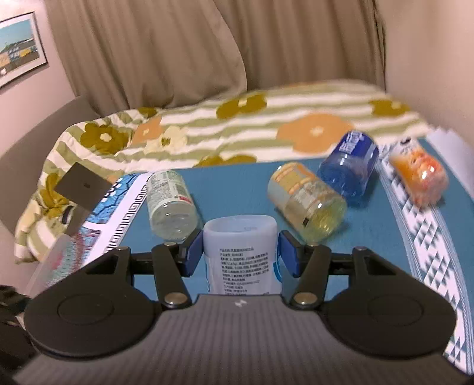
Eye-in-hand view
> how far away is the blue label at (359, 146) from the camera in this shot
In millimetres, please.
I'd estimate 247 millimetres.
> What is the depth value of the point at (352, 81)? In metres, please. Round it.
About 1.14 metres.
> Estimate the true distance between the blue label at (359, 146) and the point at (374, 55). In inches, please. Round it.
About 50 inches, straight-line.
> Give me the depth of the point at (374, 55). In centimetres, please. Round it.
Approximately 102 centimetres.
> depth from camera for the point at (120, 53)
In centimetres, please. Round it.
Roughly 120 centimetres.
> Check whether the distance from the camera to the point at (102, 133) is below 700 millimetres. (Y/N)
N
